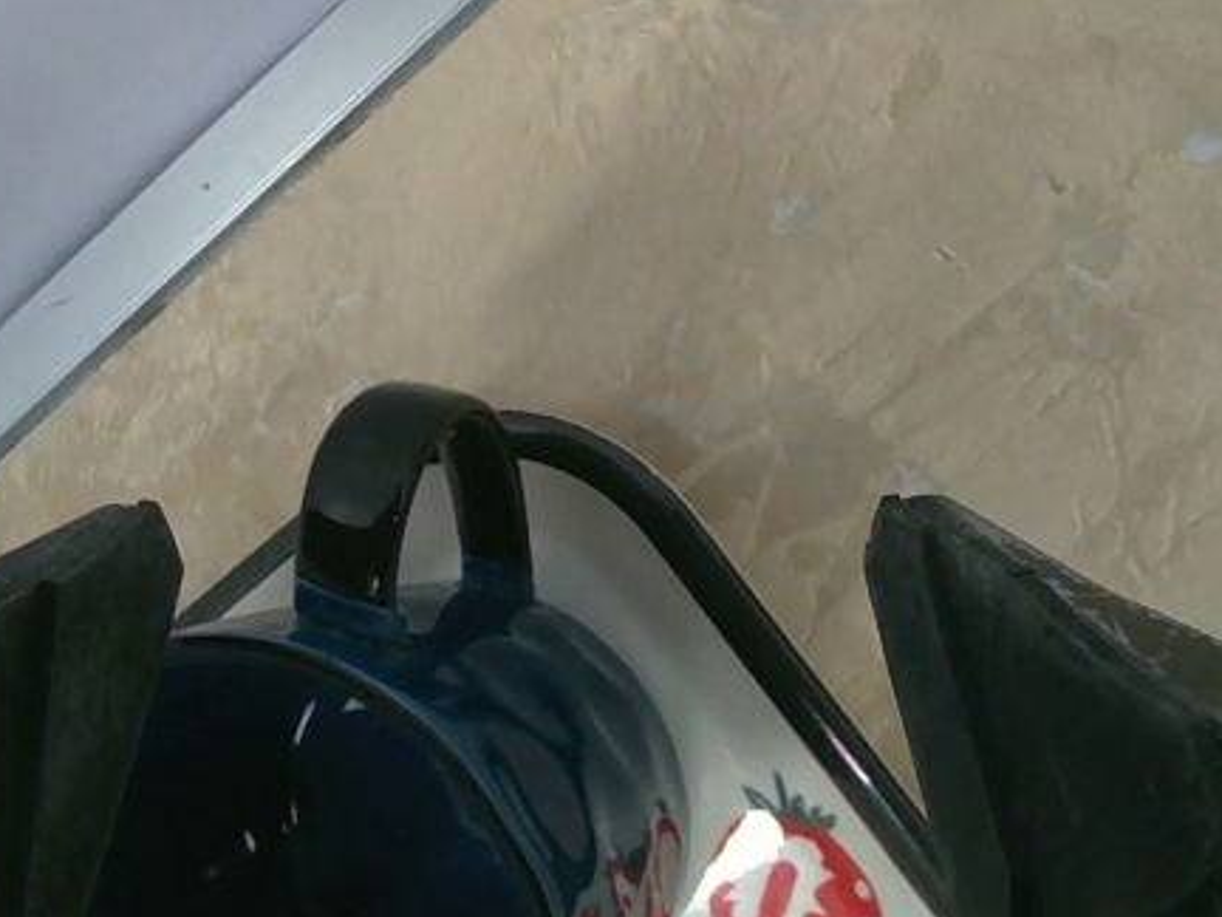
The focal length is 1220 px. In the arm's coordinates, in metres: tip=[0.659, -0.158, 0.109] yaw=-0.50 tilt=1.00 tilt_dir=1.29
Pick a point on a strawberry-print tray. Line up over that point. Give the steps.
Strawberry-print tray: at (799, 904)
Going straight down, the gripper lands at: (658, 515)
Gap right in the picture ≈ 0.020 m
Gap up in the picture ≈ -0.066 m
Picture right, in the arm's axes = (cos(yaw), sin(yaw)) = (cos(-0.50), sin(-0.50)) = (0.878, -0.479)
Picture up, in the arm's axes = (-sin(yaw), cos(yaw)) = (0.479, 0.878)
Move = gap right * picture right + gap up * picture up = 0.020 * (0.878, -0.479) + (-0.066) * (0.479, 0.878) = (-0.014, -0.068) m
New position = tip + move = (0.659, -0.158) + (-0.014, -0.068) = (0.645, -0.226) m
Length of the move = sqrt((-0.014)^2 + (-0.068)^2) = 0.069 m
Lined up before moving (within 0.02 m)? 0.069 >= 0.02, so no
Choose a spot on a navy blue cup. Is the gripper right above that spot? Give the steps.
Navy blue cup: at (383, 711)
Going straight down, the gripper lands at: (658, 515)
Gap right in the picture ≈ -0.014 m
Gap up in the picture ≈ -0.022 m
Picture right, in the arm's axes = (cos(yaw), sin(yaw)) = (cos(-0.50), sin(-0.50)) = (0.878, -0.479)
Picture up, in the arm's axes = (-sin(yaw), cos(yaw)) = (0.479, 0.878)
Move = gap right * picture right + gap up * picture up = -0.014 * (0.878, -0.479) + (-0.022) * (0.479, 0.878) = (-0.023, -0.013) m
New position = tip + move = (0.659, -0.158) + (-0.023, -0.013) = (0.636, -0.171) m
Length of the move = sqrt((-0.023)^2 + (-0.013)^2) = 0.026 m
Lined up (within 0.02 m)? 0.026 >= 0.02, so no
